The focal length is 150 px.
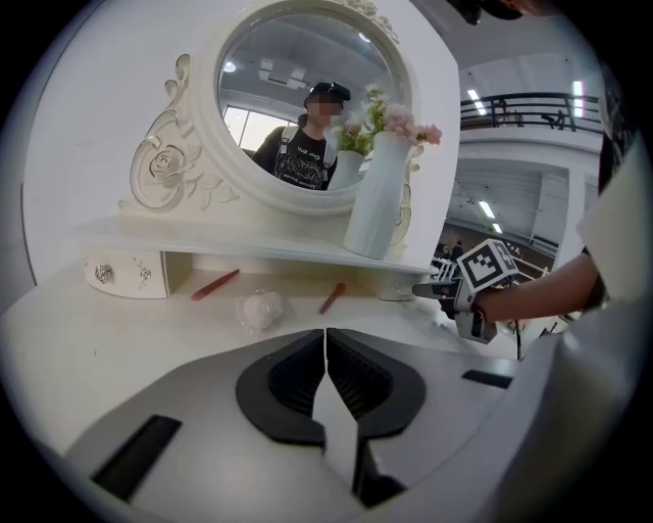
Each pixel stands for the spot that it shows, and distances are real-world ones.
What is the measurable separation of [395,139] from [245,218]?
306 mm

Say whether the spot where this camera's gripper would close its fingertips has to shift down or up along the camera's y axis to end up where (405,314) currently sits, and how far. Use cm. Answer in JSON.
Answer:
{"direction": "down", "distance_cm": 6.0}

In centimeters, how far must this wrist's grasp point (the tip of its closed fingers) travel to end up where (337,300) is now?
17.3

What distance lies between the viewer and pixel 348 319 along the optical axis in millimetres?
236

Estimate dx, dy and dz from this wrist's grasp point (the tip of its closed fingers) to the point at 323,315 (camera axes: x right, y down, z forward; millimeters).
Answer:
(-9, 33, 121)

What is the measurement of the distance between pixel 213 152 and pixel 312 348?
30.9 cm

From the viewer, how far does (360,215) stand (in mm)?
268

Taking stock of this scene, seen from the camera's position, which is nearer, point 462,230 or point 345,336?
point 345,336

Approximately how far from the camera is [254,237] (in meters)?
0.222

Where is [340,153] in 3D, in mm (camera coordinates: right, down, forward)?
(39, -269, 345)

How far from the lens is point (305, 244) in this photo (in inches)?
10.01

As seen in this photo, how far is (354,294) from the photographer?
1.044 ft

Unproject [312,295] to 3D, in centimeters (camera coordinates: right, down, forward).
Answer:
(-2.2, 6.7, 27.7)

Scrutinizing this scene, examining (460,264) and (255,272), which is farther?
(255,272)

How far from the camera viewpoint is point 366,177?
0.258 metres

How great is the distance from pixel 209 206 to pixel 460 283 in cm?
45.6

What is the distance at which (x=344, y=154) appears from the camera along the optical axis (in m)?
0.343

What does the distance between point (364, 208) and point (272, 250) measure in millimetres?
175

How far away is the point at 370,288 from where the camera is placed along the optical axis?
0.349m

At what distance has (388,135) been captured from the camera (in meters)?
0.218

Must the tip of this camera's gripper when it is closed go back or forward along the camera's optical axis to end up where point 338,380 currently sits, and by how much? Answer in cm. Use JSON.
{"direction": "back", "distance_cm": 2.4}

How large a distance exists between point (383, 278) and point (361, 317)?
110mm

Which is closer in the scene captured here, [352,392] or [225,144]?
[352,392]

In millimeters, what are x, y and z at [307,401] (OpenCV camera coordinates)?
(-10, 86, 73)

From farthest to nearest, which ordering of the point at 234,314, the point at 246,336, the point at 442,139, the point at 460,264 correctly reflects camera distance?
1. the point at 442,139
2. the point at 460,264
3. the point at 234,314
4. the point at 246,336

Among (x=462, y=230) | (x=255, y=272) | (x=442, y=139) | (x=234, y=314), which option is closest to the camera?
(x=234, y=314)

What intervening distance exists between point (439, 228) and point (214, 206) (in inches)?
29.16
